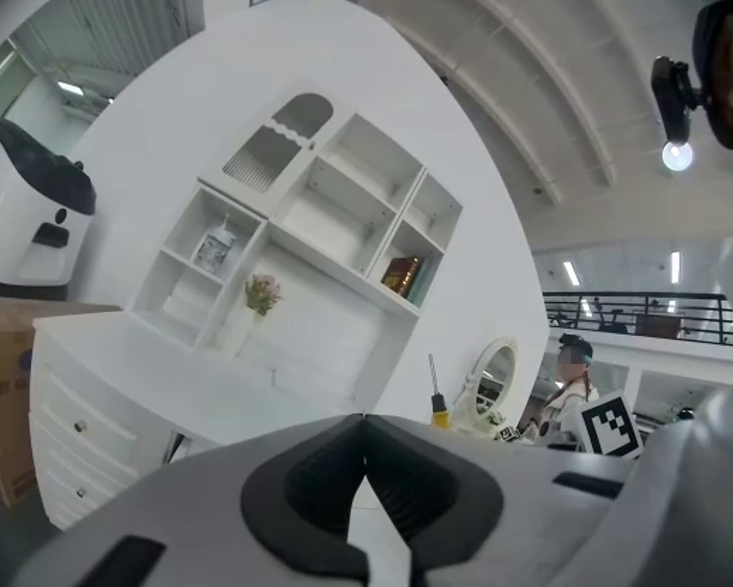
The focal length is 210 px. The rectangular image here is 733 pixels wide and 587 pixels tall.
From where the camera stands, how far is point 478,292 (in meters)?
1.383

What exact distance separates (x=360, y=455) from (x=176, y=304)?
101.5 cm

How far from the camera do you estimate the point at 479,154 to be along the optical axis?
4.913 feet

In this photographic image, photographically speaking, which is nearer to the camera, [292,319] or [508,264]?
[292,319]

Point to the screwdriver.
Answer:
(436, 401)

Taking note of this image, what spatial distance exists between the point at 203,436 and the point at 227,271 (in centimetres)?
68.0

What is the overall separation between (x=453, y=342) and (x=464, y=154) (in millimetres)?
1385

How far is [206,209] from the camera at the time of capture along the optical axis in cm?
68.6

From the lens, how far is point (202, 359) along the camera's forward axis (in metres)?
0.566

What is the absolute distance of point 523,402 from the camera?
1.735 metres

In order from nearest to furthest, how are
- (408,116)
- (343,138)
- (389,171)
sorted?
1. (343,138)
2. (389,171)
3. (408,116)

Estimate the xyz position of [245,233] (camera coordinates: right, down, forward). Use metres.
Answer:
(-0.508, -0.262, 0.824)

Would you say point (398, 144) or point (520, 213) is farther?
point (520, 213)

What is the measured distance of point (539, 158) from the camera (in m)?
3.931

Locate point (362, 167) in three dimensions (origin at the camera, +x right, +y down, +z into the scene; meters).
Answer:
(-0.018, -0.679, 1.065)

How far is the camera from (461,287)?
4.278 ft

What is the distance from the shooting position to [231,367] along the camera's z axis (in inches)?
25.33

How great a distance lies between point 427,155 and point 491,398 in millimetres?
1919
